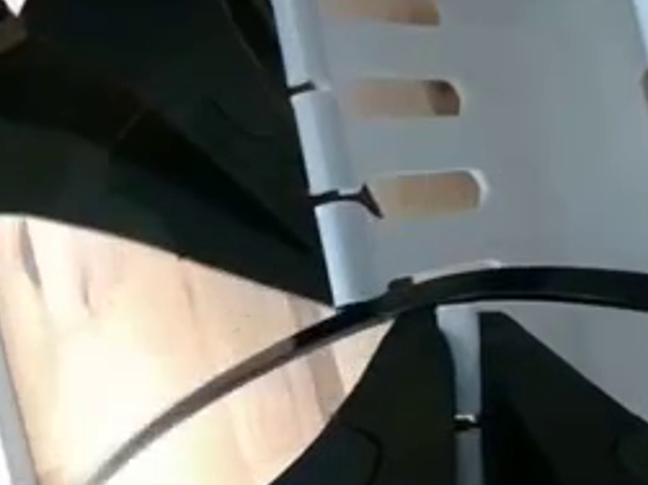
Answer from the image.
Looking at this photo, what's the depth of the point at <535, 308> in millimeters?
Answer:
It's about 106 millimeters away.
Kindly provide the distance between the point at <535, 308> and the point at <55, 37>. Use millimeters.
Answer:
Looks like 72 millimeters.
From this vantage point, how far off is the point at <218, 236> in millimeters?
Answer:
120 millimeters.
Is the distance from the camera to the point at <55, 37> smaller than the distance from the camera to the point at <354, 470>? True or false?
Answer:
false
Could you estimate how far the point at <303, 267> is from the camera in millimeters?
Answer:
123 millimeters, roughly.
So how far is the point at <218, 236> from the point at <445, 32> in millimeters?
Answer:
43 millimeters or so.
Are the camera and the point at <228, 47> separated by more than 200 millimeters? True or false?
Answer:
false
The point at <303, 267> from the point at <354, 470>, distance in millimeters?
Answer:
Just about 60 millimeters.
